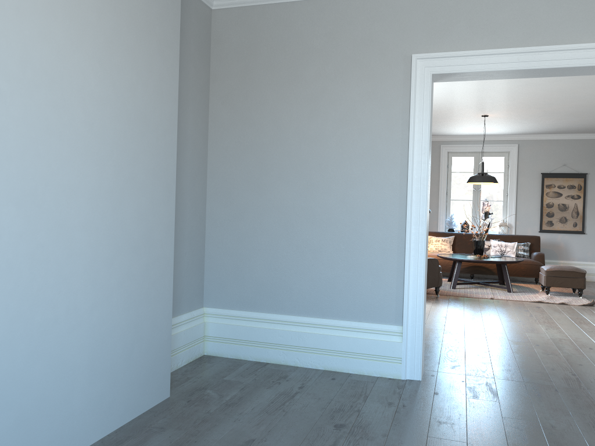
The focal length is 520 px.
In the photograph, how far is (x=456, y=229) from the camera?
408 inches

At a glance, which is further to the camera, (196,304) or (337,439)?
(196,304)

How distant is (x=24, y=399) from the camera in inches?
79.4

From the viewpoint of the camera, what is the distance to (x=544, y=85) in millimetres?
6233

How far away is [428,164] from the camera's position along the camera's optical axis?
136 inches

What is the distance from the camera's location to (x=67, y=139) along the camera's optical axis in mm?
2187

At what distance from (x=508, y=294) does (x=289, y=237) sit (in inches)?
194

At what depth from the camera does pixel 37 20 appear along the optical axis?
79.4 inches

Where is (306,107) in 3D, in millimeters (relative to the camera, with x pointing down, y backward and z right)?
(-816, -3735, 65)

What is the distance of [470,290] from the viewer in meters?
7.83

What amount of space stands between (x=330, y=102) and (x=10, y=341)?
2.54 metres

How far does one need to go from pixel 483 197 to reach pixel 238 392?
27.2 ft

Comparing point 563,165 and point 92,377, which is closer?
point 92,377

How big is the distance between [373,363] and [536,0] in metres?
2.60

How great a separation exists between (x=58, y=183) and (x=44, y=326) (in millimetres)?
590

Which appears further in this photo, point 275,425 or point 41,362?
point 275,425

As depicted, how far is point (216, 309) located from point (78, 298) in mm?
1735

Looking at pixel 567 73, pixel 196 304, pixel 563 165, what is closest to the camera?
pixel 567 73

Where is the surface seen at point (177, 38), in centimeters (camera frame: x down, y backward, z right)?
(-105, -299, -70)

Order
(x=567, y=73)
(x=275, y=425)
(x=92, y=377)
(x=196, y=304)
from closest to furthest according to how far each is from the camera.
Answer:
(x=92, y=377) → (x=275, y=425) → (x=567, y=73) → (x=196, y=304)

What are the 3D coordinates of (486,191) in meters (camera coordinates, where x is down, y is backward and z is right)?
(-0.55, -10.19, 3.73)

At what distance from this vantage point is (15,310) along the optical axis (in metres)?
1.96

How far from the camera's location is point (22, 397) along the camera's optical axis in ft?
6.59
